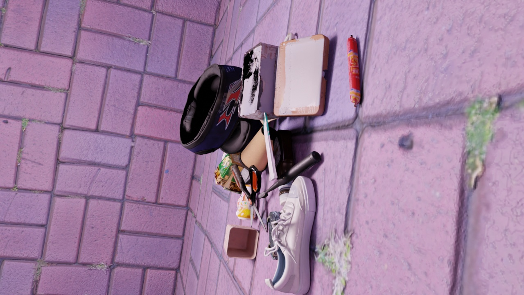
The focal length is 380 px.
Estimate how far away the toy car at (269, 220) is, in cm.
92.6
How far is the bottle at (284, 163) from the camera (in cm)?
93.0
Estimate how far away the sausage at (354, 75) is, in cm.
68.8
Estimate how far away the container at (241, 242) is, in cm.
116.0
